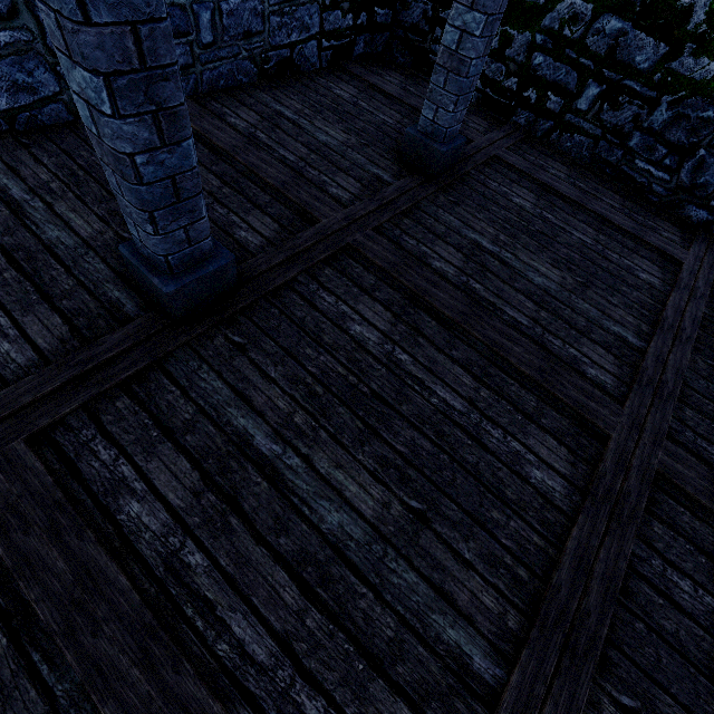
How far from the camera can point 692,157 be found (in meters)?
4.48

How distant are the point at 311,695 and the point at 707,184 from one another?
6.58 meters

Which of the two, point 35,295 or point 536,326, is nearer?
point 35,295

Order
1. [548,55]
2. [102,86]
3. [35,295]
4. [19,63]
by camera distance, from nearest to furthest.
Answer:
[102,86], [35,295], [19,63], [548,55]

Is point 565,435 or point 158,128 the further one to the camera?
point 565,435

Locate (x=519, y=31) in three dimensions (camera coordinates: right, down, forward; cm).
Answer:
(225, -452, 496)

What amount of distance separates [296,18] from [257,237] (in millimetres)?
3729

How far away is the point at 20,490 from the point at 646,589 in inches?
138

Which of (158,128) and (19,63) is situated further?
(19,63)

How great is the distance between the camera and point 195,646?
1631 mm

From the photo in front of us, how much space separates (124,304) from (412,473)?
231 cm

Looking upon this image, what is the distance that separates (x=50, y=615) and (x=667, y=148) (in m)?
7.27

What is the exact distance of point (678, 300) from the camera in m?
3.74

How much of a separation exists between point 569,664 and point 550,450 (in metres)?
1.18

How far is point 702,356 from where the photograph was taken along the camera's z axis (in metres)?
3.37

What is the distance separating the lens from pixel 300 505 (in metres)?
2.04

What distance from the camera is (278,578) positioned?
1.83m

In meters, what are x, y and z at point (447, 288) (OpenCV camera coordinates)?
(0.82, -0.62, 3.21)

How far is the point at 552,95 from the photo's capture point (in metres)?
5.11

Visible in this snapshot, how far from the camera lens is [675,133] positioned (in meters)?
4.48

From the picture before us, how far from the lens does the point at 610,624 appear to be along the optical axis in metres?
1.99

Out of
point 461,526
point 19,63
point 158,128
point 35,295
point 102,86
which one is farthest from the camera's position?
point 19,63

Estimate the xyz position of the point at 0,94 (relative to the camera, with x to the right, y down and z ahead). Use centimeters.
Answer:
(-313, -231, 314)
